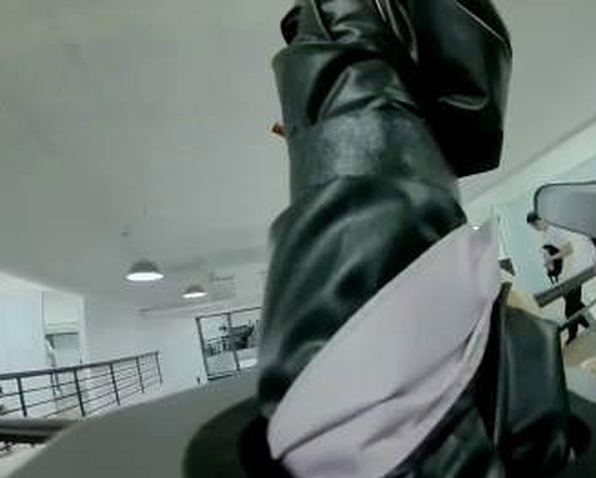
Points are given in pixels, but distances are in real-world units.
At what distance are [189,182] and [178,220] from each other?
1152 mm

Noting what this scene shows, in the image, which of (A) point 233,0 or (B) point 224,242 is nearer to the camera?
(A) point 233,0

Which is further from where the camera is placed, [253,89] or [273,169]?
[273,169]

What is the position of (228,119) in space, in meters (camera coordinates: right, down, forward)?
(-0.904, -1.406, 3.312)

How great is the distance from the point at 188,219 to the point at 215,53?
3.337 metres

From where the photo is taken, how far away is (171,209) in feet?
16.080

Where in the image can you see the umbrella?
(375, 206)

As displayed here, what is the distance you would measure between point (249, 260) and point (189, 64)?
4938 millimetres

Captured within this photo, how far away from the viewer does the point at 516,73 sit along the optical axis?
1.883 metres

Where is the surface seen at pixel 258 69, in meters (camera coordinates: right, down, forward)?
(-0.504, -1.705, 2.680)

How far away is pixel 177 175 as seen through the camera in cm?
413.4

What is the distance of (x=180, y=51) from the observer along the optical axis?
2379 mm

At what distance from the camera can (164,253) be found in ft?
20.760

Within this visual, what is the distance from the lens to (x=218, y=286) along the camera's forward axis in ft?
22.719

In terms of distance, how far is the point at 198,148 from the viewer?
3.699 metres

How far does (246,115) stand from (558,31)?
11.577ft

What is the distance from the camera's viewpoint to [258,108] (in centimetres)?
321.6

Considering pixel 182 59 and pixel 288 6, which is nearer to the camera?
pixel 288 6
